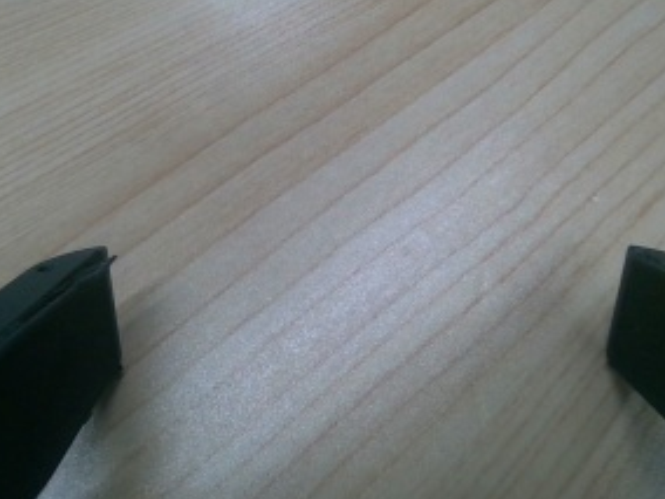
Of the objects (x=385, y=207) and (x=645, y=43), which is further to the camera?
(x=645, y=43)

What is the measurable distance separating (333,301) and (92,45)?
0.093m

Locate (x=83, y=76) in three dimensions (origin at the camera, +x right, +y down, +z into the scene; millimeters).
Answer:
(-63, -44, 124)

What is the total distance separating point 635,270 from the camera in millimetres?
81

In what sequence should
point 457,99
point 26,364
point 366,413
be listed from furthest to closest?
1. point 457,99
2. point 366,413
3. point 26,364

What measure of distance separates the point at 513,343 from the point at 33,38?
0.138 metres

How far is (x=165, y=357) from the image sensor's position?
95mm

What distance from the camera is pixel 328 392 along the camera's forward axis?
0.094 meters

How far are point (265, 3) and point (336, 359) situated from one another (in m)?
0.098

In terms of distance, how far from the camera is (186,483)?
0.284 ft

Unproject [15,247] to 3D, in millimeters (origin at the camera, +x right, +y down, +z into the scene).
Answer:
(-67, 0, 104)

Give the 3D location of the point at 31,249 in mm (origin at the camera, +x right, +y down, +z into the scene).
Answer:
(-63, 0, 103)

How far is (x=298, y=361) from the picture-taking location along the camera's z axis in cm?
9.6

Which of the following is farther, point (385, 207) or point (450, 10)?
point (450, 10)

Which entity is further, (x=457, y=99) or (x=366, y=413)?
(x=457, y=99)

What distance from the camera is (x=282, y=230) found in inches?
4.23

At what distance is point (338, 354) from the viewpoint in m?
0.097

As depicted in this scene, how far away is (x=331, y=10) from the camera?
136 mm

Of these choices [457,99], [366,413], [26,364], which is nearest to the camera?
[26,364]

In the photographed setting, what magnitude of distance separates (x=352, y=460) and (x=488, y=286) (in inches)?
1.68

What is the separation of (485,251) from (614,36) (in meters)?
0.076

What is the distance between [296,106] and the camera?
0.399 feet

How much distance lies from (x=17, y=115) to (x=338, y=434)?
0.342ft
